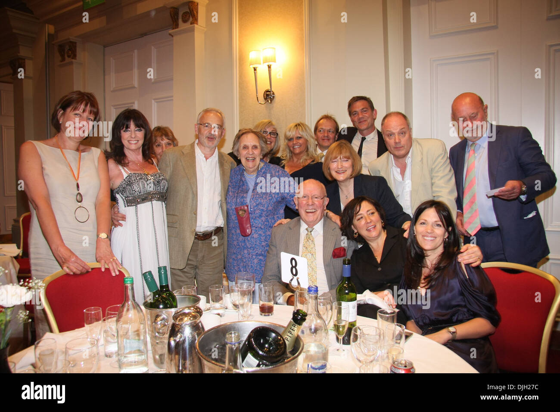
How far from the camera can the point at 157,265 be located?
2.70 meters

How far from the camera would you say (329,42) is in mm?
4125

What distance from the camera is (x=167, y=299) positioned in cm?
152

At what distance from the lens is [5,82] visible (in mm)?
7926

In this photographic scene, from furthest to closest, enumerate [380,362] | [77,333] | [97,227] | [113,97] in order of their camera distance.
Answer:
[113,97]
[97,227]
[77,333]
[380,362]

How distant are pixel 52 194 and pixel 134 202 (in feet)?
1.67

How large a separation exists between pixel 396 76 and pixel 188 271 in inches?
112

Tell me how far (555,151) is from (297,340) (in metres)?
3.49

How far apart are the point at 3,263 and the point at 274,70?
3.47m

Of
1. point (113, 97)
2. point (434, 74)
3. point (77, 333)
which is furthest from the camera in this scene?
point (113, 97)

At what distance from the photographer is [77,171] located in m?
2.44

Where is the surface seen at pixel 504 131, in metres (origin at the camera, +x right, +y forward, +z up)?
(1.64, 2.68, 0.55)

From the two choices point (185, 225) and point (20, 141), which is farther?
point (20, 141)

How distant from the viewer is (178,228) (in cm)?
287

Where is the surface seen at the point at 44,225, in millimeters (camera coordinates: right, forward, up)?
(-1421, 2205, -119)

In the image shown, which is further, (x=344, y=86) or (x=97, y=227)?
(x=344, y=86)

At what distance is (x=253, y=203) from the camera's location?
2947mm

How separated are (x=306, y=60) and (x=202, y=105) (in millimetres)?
1596

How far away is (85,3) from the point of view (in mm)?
5844

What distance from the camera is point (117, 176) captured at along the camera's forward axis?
2643 millimetres

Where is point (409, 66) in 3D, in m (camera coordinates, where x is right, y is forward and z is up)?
(1.37, 3.87, 1.47)

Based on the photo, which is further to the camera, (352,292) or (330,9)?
(330,9)

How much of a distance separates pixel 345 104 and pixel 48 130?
5741mm
